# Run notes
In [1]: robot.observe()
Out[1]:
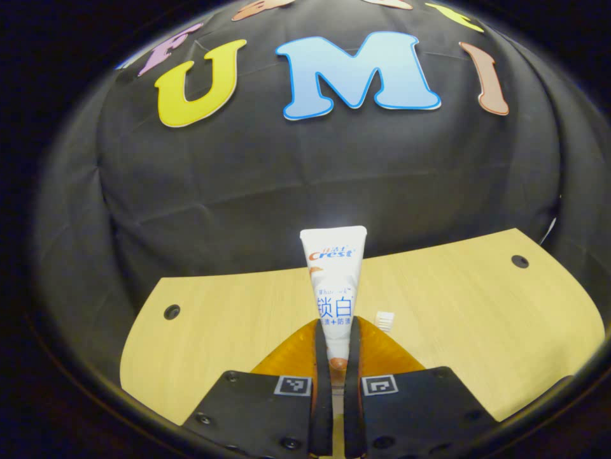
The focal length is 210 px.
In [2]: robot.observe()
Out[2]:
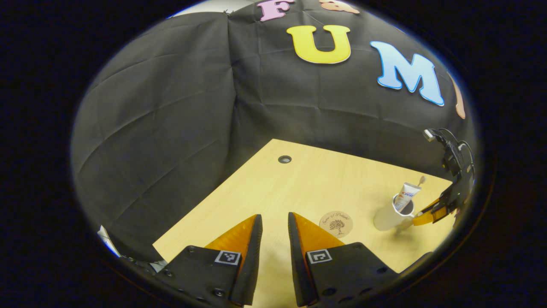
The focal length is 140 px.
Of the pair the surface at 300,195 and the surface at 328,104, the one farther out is the surface at 328,104.
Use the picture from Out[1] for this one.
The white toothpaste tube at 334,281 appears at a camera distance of 13 centimetres.
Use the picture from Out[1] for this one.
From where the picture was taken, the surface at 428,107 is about 37 centimetres away.
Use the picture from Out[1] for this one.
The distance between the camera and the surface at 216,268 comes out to 70 centimetres.
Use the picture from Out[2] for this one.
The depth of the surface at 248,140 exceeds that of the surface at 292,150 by 50 centimetres.
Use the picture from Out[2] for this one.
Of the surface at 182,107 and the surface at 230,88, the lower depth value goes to the surface at 182,107.
